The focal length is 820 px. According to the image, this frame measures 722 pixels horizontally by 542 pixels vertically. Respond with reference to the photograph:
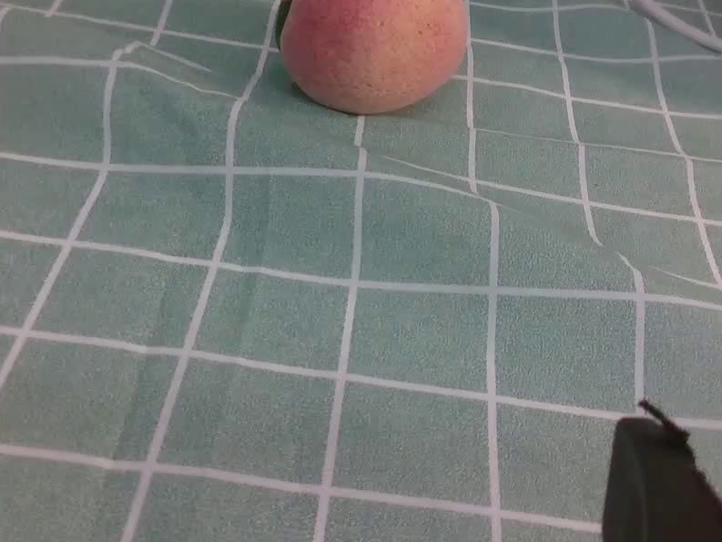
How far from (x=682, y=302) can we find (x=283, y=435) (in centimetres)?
14.4

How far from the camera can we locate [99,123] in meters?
0.29

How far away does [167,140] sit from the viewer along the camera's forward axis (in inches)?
11.20

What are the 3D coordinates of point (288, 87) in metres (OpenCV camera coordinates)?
(-0.030, -0.076, 0.343)

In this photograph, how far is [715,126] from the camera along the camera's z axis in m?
0.40

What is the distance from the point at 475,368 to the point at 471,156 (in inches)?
4.37

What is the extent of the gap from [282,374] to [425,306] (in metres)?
0.05

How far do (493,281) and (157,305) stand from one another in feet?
0.35

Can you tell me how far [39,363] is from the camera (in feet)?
0.74

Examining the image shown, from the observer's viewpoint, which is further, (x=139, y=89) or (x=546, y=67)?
(x=546, y=67)

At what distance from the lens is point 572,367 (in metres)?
0.26

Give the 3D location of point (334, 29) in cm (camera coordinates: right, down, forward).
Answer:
(-1.0, -9.1, 31.0)

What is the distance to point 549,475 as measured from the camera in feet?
0.77

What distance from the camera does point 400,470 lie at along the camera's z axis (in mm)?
226

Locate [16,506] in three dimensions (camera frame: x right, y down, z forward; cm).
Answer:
(-8.1, 5.6, 19.9)

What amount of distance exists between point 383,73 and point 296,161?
0.06 m

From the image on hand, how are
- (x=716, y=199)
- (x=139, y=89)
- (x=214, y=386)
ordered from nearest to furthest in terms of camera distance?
(x=214, y=386) → (x=139, y=89) → (x=716, y=199)

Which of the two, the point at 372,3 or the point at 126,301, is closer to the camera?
the point at 126,301

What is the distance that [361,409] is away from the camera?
23.7 cm

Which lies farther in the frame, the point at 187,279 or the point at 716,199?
the point at 716,199

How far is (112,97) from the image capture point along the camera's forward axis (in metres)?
0.29

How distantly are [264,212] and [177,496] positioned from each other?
0.10 meters

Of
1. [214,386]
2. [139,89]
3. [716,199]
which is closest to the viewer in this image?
[214,386]
